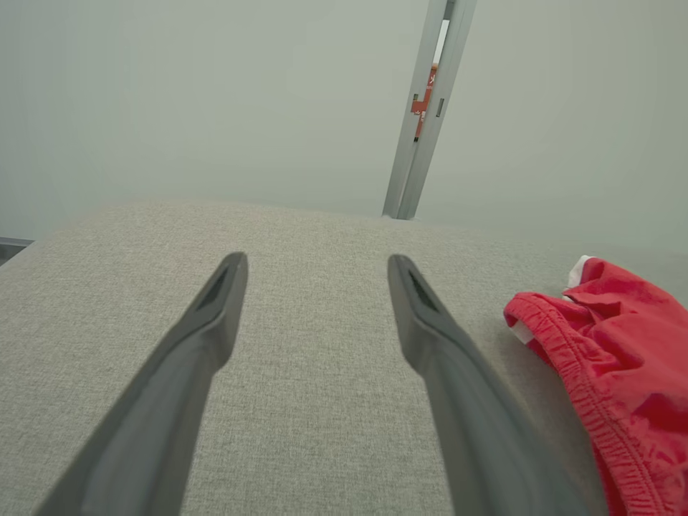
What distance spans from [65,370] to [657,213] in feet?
3.72

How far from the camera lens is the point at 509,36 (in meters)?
0.64

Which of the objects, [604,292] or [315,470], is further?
[604,292]

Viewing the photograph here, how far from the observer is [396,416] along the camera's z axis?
0.23m

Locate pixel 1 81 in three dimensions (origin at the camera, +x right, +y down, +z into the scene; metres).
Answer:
(-0.675, -0.350, 0.583)

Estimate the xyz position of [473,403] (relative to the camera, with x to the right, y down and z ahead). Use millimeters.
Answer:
(23, 26, 66)

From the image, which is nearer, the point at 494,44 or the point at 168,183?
the point at 494,44

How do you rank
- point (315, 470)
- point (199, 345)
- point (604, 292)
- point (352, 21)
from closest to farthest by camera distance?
1. point (199, 345)
2. point (315, 470)
3. point (604, 292)
4. point (352, 21)

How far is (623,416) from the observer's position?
18.4 centimetres

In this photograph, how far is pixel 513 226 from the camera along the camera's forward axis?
0.84 meters

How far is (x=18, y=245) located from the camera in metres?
0.77

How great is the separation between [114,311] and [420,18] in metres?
0.67

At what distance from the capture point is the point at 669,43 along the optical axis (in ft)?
2.18

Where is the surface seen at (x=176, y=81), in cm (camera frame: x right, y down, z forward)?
(-32.0, -34.1, 62.4)

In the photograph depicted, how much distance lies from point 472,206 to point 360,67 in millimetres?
389

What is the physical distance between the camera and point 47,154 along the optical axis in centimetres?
66.6

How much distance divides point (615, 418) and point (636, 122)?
2.640 feet

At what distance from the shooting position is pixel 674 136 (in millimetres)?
762

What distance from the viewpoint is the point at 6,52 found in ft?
1.84

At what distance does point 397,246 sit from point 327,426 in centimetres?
23.6

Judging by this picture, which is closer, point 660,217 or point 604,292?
point 604,292

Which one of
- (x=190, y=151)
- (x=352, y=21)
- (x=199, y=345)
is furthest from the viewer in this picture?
(x=190, y=151)

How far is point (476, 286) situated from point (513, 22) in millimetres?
553
